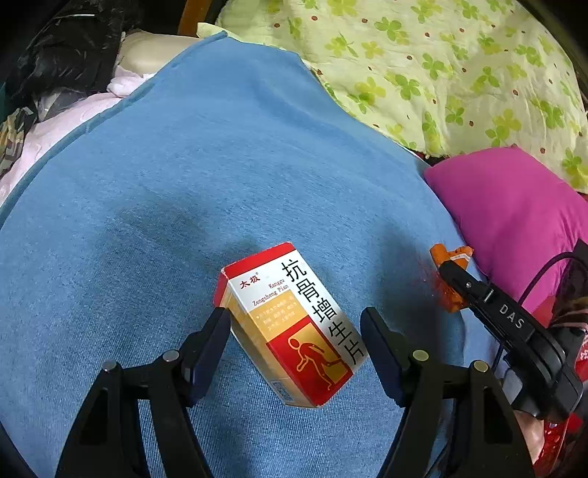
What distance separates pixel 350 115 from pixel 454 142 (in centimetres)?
44.8

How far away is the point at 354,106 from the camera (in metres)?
0.515

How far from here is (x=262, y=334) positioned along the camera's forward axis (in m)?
0.094

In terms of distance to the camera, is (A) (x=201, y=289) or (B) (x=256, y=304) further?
(A) (x=201, y=289)

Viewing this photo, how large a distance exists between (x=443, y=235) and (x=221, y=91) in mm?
409

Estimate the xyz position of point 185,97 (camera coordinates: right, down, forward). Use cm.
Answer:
(-16.2, -23.1, 25.1)

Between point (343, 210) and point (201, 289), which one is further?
point (343, 210)

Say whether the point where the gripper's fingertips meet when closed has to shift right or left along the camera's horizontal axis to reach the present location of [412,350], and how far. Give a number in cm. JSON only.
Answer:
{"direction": "right", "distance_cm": 4.8}

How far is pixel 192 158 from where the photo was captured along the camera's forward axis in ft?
0.621

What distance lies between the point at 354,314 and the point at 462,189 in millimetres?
349

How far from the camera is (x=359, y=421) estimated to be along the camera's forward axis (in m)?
0.116

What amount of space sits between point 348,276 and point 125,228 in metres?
0.178

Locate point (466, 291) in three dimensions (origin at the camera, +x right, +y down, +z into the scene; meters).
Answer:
(0.145, 0.033, 0.145)

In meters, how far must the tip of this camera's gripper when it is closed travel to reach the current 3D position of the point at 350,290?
0.064

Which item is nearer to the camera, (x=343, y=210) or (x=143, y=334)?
(x=143, y=334)

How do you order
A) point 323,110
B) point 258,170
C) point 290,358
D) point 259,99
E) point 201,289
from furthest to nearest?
point 323,110, point 259,99, point 258,170, point 201,289, point 290,358

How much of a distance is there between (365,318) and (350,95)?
647mm

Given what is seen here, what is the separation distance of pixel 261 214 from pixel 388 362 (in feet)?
0.476

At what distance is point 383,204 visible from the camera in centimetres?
25.8

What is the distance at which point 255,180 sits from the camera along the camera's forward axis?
0.660 ft

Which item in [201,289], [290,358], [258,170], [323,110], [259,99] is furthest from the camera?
[323,110]

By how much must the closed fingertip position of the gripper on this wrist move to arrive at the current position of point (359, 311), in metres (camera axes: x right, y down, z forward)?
(0.052, 0.011, 0.036)

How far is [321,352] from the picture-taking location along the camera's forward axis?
0.324 ft

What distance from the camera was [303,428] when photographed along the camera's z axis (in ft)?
0.346

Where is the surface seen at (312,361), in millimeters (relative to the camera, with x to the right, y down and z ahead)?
(9, 50, 95)

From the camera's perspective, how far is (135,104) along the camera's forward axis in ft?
0.704

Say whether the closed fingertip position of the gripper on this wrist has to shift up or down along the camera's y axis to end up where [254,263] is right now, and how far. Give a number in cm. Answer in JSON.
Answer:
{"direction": "up", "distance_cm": 2.9}
